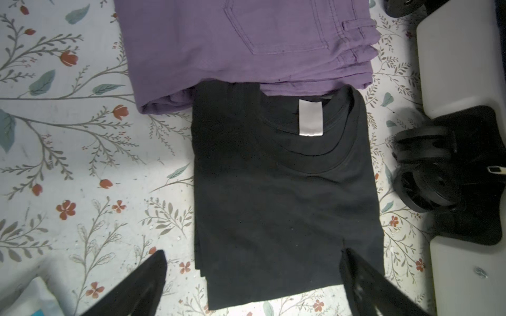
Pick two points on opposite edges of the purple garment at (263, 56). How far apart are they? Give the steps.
Physical size ≈ 32.4 cm
Opposite edges: (127, 56), (374, 56)
Size in pixels = 374 - 127 = 247 px
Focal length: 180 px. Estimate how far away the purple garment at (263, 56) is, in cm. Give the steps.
Distance = focal length * physical size / size in pixels = 180 * 32.4 / 247 = 23.6 cm
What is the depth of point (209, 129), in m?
0.191
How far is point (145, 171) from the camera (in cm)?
19.7
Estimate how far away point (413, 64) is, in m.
0.323
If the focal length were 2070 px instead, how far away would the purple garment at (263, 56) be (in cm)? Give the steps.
Distance = focal length * physical size / size in pixels = 2070 * 32.4 / 247 = 271.5 cm
